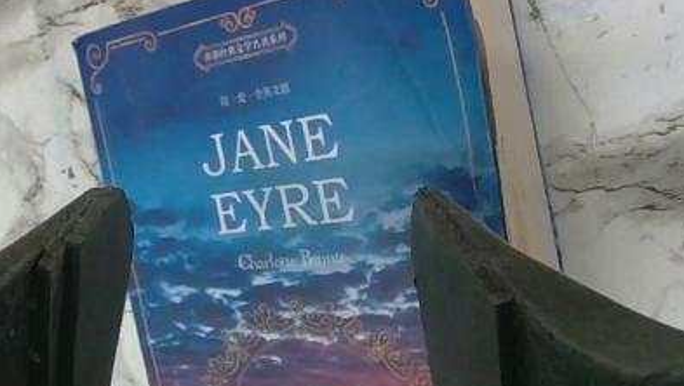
> Along the viewing direction, how far away is the surface at <115, 155> (centimeters)? A rough figure will do. Leave out the unit.
26
> in the picture how much farther away the surface at <218, 117> is than the surface at <33, 301>
Report lengths in centimeters. A rough figure will do. Leave out the unit.
14
> Next, the distance between the surface at <531, 94> and the surface at <477, 200>. Report lengths in centimeters. A rough figure will do. Leave out the unit.
4
> How far is the surface at <662, 259> from the surface at <361, 6> (centimeters)? A rough figure will do. Leave out the unit.
11
> Determine the distance from the surface at <115, 155> to the surface at <218, 117>. Report lengths in centimeters. A rough figure will do. Leave out the unit.
5
> Checking: how far is the surface at <531, 94> from my camera right now (centimeters)? A rough figure will do. Leave out the unit.
22
